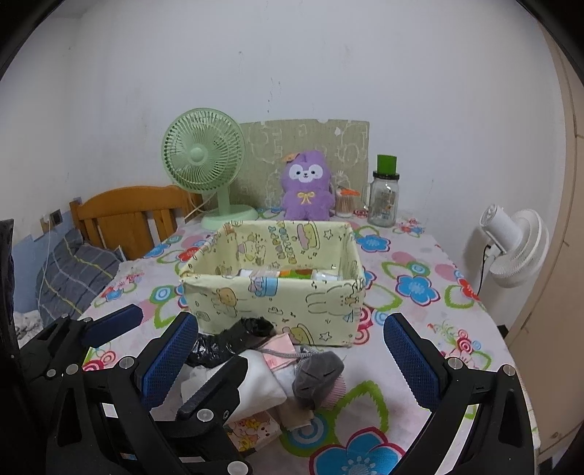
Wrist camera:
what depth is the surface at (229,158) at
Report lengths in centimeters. 47.6 cm
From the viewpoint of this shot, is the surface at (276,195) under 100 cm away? yes
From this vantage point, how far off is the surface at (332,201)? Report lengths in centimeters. 58.8 cm
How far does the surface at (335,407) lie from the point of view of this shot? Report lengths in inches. 7.0 in
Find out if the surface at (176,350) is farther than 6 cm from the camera yes
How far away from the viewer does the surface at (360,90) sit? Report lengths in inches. 20.2 in
